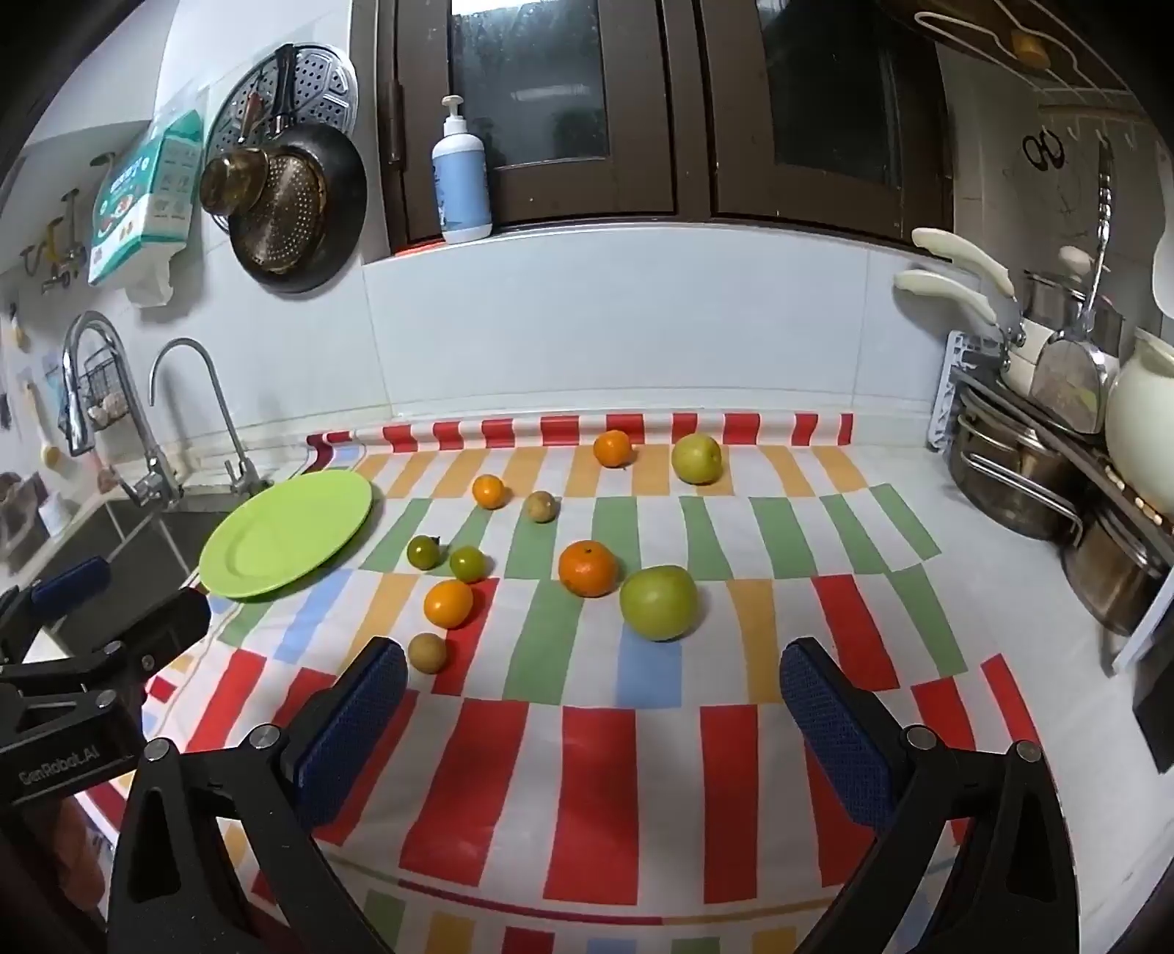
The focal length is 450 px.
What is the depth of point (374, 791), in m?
0.20
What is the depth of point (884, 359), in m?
0.45
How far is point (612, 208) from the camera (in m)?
0.45
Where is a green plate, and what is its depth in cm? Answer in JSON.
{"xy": [291, 528], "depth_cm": 41.5}
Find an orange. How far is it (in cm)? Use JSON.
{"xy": [588, 571], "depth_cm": 31.0}
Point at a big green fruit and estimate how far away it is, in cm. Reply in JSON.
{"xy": [658, 597], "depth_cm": 26.7}
